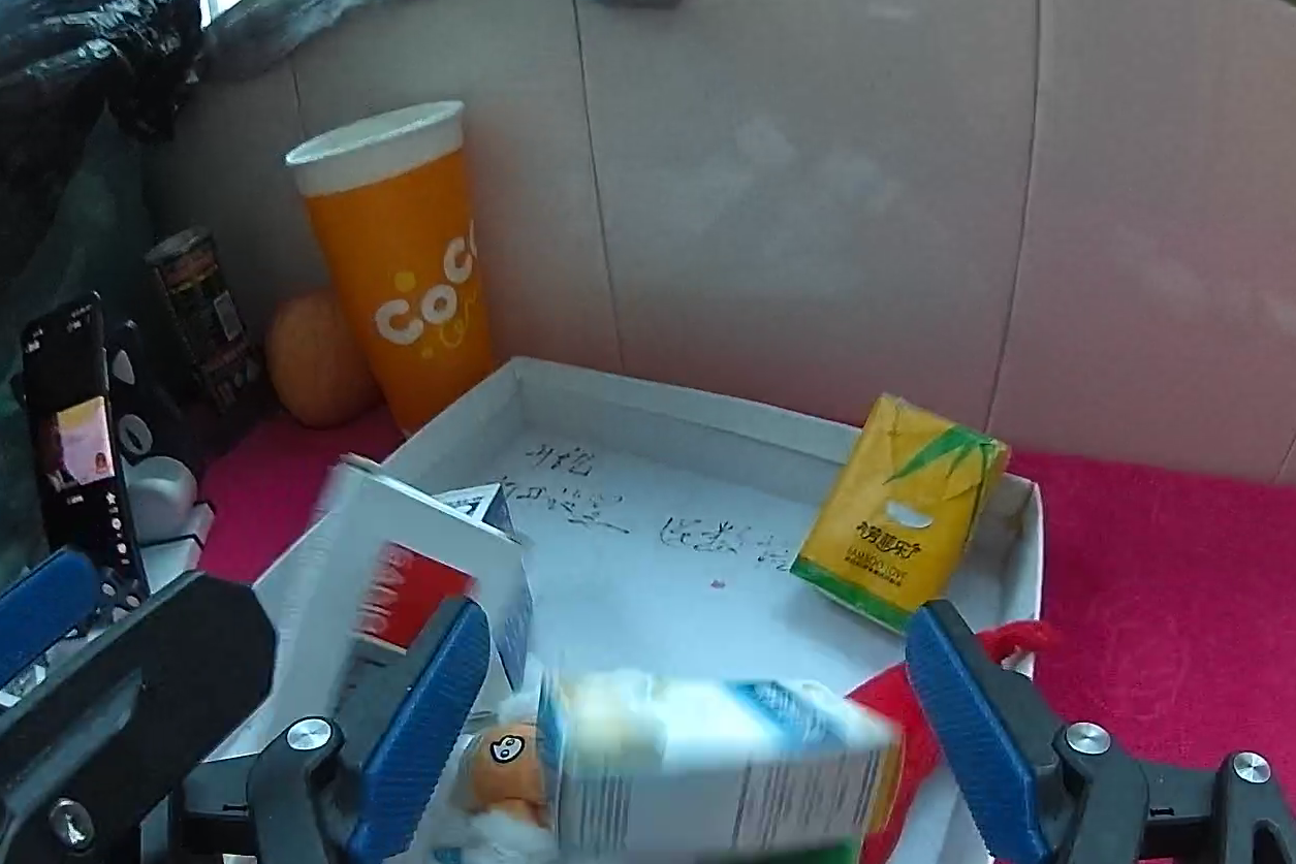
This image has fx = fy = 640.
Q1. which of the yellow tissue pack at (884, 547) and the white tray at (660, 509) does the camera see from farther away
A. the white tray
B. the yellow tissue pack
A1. A. the white tray

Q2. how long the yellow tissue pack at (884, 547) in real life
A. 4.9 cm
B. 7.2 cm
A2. B. 7.2 cm

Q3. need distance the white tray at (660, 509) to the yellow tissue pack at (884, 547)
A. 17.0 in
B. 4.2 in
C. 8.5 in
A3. B. 4.2 in

